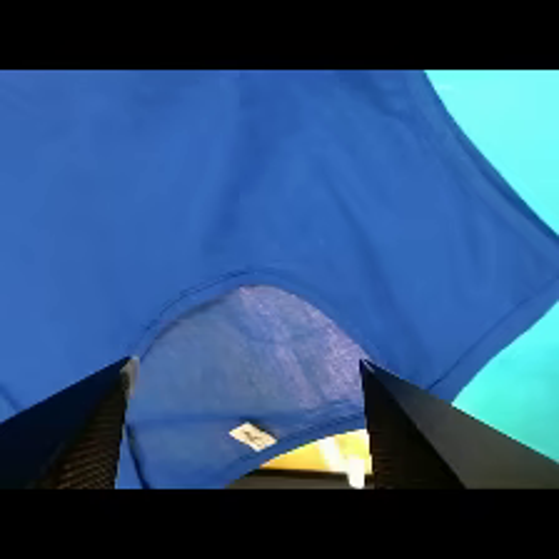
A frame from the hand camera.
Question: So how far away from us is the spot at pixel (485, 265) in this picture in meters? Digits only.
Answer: 0.271

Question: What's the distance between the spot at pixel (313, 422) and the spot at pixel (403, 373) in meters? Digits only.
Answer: 0.058

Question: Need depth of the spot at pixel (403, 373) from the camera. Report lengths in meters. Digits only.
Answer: 0.294

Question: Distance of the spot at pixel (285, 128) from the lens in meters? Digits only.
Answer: 0.279

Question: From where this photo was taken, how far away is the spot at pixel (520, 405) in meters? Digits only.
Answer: 0.285

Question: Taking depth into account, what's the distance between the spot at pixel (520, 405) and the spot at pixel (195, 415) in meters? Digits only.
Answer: 0.174

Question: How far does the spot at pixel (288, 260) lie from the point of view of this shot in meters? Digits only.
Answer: 0.299

